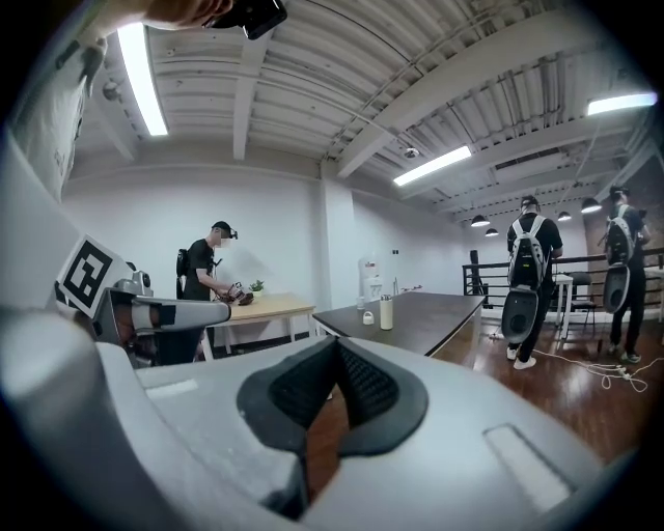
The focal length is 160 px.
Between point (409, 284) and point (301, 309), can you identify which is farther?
point (409, 284)

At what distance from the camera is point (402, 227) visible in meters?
3.375

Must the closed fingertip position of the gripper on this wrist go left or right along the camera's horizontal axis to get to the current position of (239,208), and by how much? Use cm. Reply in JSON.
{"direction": "left", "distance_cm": 128.3}

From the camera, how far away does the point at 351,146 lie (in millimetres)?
1910

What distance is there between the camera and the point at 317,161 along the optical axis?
2.307 metres

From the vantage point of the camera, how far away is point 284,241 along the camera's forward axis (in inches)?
82.95

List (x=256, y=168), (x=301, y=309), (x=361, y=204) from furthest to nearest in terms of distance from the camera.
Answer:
(x=361, y=204), (x=256, y=168), (x=301, y=309)

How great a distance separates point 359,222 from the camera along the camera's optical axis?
9.115 feet

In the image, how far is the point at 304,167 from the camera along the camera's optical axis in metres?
2.191

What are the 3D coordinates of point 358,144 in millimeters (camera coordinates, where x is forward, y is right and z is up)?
(1769, 286, 1623)

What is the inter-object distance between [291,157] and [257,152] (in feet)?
1.649

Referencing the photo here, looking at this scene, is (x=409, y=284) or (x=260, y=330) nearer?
(x=260, y=330)

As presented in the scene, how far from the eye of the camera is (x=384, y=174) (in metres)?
2.792

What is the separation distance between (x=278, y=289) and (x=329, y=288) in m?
0.705

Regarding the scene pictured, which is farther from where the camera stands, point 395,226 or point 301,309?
point 395,226

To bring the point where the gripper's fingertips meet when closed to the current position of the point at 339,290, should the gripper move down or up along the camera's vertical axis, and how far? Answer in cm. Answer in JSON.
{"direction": "down", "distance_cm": 30.1}

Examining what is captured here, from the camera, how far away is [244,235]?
1844 mm

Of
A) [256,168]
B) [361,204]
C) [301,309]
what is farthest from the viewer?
[361,204]

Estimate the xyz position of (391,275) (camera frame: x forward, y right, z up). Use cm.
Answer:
(312.6, 112.7, -18.3)

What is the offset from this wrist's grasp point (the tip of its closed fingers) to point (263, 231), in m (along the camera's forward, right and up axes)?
(1.858, -0.986, 0.520)

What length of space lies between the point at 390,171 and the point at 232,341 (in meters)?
3.804

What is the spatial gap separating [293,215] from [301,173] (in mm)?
679

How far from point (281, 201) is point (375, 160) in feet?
5.645

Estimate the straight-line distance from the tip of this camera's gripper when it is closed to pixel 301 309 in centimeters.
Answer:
117.2

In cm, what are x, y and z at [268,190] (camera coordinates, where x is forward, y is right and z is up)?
(199.1, -97.5, 108.2)

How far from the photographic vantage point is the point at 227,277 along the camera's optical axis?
173.6 centimetres

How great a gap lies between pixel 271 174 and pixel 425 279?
407.7cm
